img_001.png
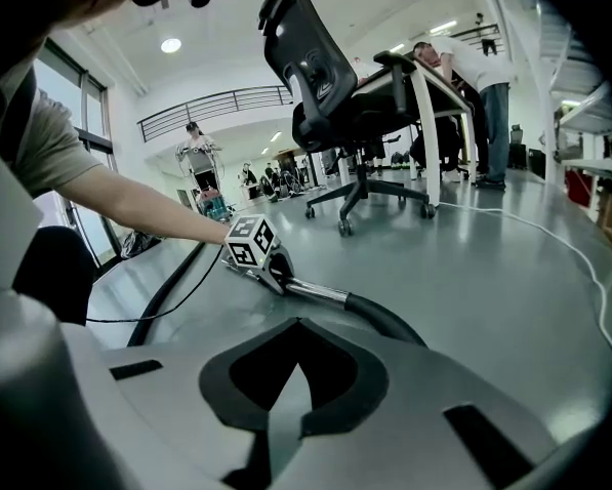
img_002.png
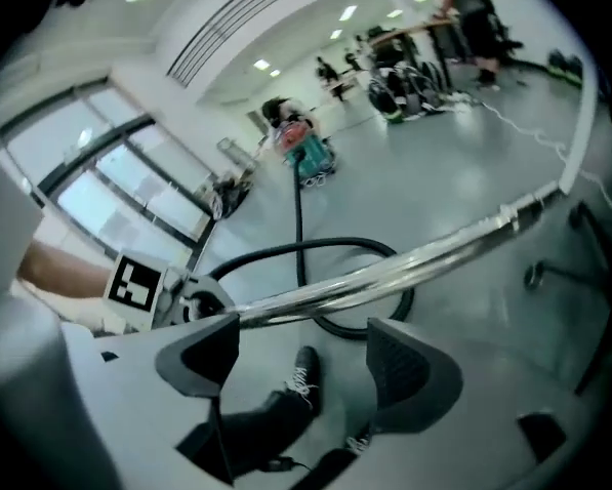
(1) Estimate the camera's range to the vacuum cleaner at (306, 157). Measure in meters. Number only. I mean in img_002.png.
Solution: 1.119
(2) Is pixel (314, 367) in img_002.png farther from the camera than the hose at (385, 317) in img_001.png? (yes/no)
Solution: yes
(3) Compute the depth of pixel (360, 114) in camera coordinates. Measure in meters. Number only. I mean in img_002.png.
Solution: 1.693
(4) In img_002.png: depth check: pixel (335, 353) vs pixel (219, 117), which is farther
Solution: pixel (219, 117)
